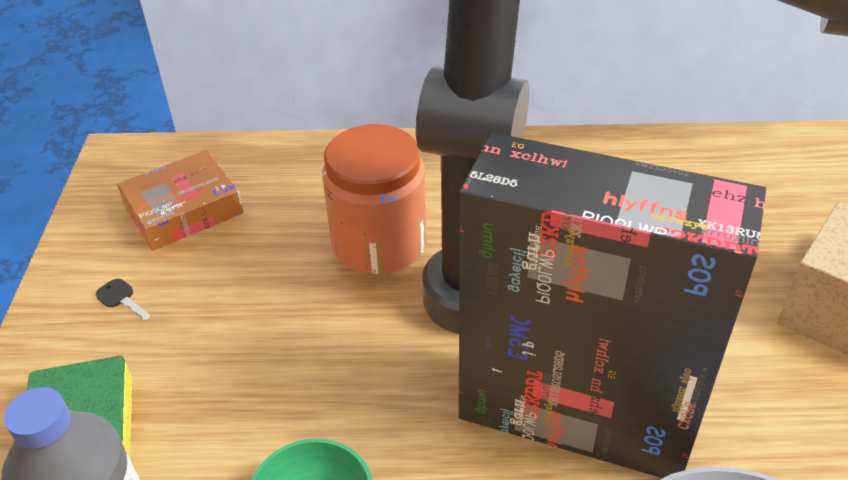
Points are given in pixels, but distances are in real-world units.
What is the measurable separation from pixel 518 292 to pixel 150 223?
37.6 centimetres

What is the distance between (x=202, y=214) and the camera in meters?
0.78

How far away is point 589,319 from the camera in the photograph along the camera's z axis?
20.38 inches

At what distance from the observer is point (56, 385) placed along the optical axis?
2.075 feet

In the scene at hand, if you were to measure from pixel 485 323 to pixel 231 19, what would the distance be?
0.71 m

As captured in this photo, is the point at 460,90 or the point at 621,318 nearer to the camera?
the point at 621,318

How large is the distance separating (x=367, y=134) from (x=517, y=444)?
273mm

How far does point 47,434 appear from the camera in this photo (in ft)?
1.50

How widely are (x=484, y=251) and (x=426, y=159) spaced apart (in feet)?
1.17

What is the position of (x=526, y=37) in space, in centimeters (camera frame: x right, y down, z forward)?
(13.2, -26.2, 113.2)

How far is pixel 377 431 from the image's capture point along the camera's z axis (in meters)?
0.63

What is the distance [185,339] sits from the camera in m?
0.70

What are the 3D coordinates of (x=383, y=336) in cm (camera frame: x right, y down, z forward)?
(-3.2, 7.6, 69.4)

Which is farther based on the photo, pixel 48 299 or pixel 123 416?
pixel 48 299

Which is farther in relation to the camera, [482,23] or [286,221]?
[286,221]

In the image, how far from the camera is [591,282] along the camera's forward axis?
49.7 centimetres

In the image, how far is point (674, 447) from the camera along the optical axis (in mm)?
570
